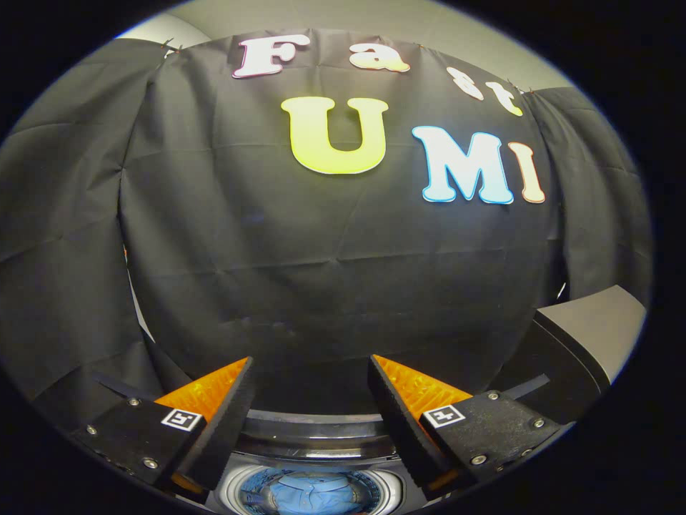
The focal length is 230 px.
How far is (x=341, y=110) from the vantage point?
0.586m

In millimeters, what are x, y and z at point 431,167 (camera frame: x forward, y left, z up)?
(651, -283, 322)

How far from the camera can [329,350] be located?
711mm

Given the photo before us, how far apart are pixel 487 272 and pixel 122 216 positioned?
1.145 meters

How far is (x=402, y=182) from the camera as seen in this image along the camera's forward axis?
25.62 inches

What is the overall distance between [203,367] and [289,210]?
2.097 feet

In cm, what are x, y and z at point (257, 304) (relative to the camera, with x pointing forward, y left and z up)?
(61.8, 23.9, -15.1)

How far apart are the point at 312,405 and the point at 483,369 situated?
2.640 feet

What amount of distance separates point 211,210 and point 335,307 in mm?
472

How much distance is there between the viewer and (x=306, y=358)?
2.292 ft

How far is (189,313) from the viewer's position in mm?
533

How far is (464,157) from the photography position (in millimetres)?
644

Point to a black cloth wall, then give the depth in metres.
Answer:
[309,272], 0.644 metres

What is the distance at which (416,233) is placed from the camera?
2.234ft

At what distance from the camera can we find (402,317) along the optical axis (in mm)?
728

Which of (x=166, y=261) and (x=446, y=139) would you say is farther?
(x=446, y=139)

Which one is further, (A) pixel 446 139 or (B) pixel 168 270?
(A) pixel 446 139

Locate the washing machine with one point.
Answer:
(313,436)

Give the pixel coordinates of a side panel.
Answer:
[52,286]

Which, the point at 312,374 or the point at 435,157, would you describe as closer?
the point at 435,157
